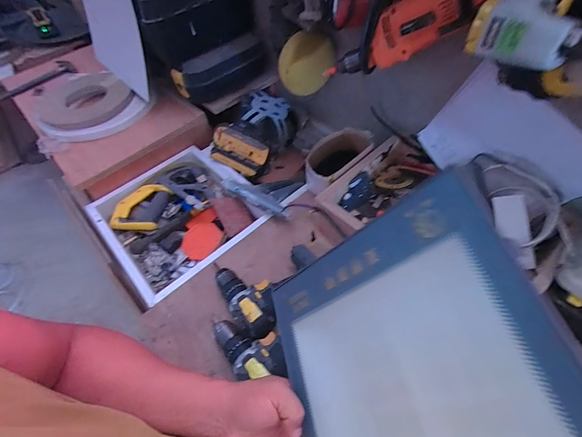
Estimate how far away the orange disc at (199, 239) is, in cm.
82.5
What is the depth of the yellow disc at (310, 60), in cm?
75.2
